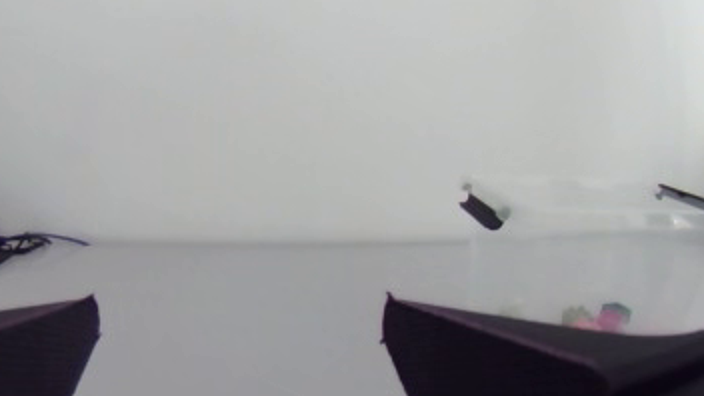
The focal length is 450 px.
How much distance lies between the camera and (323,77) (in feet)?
2.47

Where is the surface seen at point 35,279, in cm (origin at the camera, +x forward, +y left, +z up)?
(54.4, 46.1, -12.6)

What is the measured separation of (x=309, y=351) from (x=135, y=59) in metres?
0.56

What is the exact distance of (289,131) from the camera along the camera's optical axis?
0.76 m

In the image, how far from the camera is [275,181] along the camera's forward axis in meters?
0.78

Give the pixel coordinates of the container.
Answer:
[589, 207]

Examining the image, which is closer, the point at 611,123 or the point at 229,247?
the point at 229,247

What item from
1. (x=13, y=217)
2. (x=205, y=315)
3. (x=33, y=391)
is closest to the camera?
(x=33, y=391)

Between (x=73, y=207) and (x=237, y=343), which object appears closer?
(x=237, y=343)

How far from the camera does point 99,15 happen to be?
648 millimetres

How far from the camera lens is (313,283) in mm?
635

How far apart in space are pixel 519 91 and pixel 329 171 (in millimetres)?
408

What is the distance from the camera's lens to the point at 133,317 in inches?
19.11

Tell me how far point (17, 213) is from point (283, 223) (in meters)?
0.52

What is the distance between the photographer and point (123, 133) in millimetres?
703

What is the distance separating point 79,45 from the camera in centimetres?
65.2

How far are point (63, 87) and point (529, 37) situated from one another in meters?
0.88

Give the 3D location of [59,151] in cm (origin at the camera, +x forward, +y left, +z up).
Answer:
(68.3, 51.7, 8.6)
